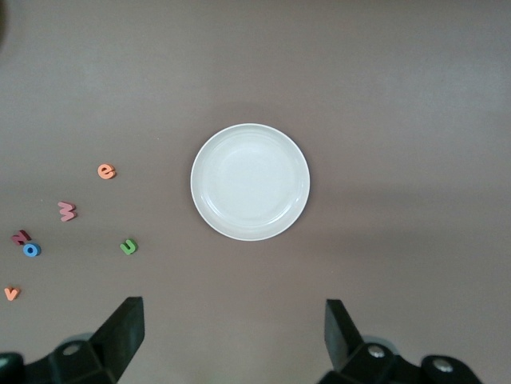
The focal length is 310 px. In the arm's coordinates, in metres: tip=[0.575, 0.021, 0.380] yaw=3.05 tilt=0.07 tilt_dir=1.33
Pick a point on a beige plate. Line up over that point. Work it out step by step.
Beige plate: at (250, 182)
Where the gripper would land: (251, 186)
Error right in the image ≈ -0.002 m
Error up in the image ≈ 0.008 m
Image right, in the arm's axes = (cos(yaw), sin(yaw)) = (cos(3.05), sin(3.05)) = (-0.996, 0.091)
Image up, in the arm's axes = (-sin(yaw), cos(yaw)) = (-0.091, -0.996)
Move = error right × image right + error up × image up = -0.002 × (-0.996, 0.091) + 0.008 × (-0.091, -0.996) = (0.001, -0.008) m
New position = tip + move = (0.575, 0.021) + (0.001, -0.008) = (0.576, 0.013) m
Length of the move = √(0.001² + (-0.008)²) = 0.008 m
Already lined up (within 0.02 m)? 0.008 < 0.02, so yes
